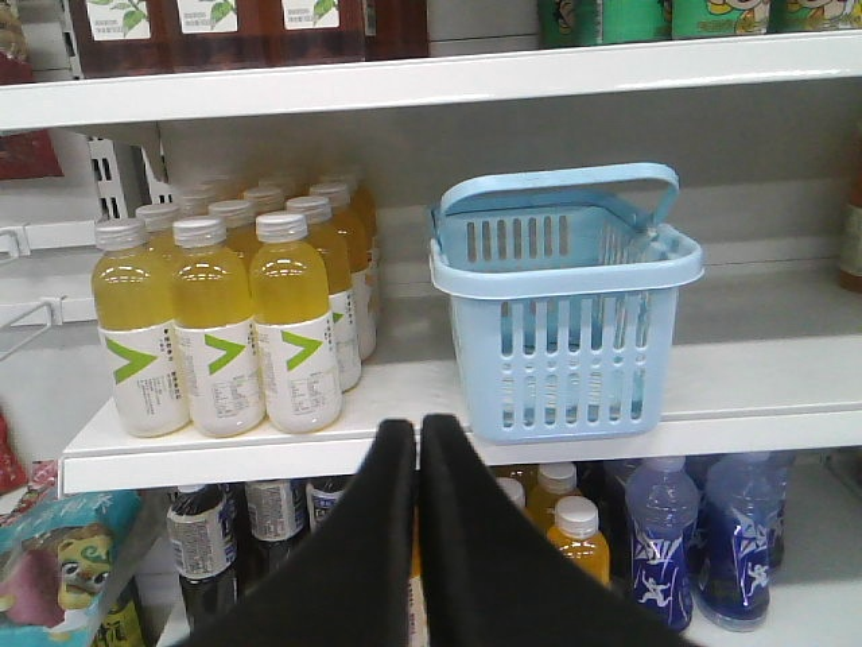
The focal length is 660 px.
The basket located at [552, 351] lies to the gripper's right.
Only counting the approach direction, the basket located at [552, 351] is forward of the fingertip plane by 0.34 metres.
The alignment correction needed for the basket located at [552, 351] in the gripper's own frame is 0.11 metres right and 0.15 metres down.
